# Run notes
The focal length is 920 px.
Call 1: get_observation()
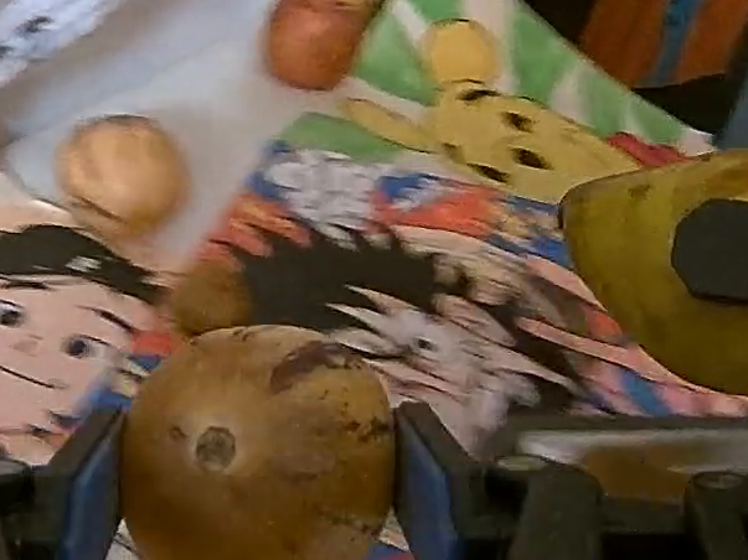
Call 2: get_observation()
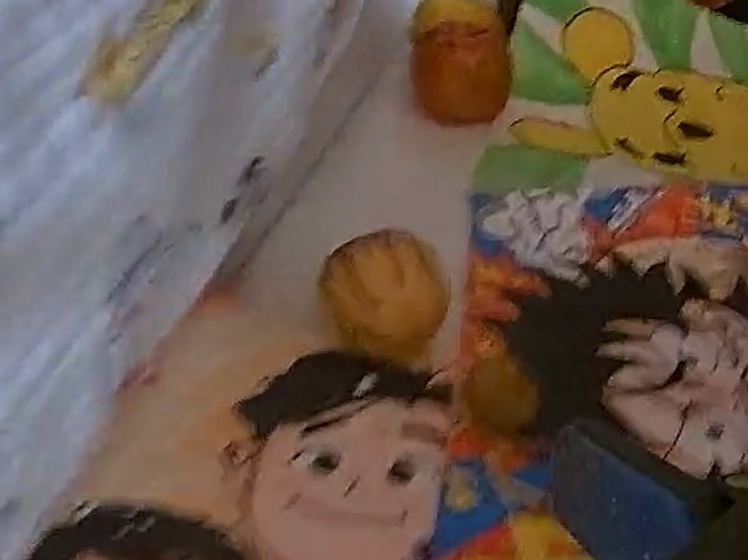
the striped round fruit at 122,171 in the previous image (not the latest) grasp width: 53 millimeters
